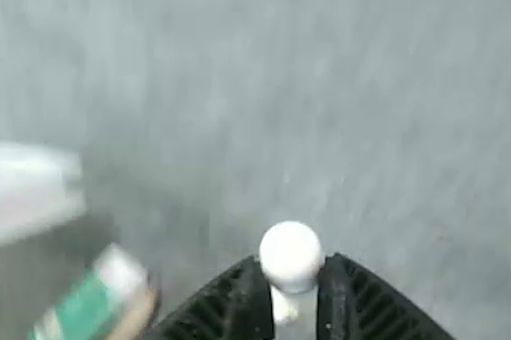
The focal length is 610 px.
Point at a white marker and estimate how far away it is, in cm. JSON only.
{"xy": [290, 247], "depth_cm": 12.9}
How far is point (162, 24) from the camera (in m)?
0.27
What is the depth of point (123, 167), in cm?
26.0
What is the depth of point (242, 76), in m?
0.27
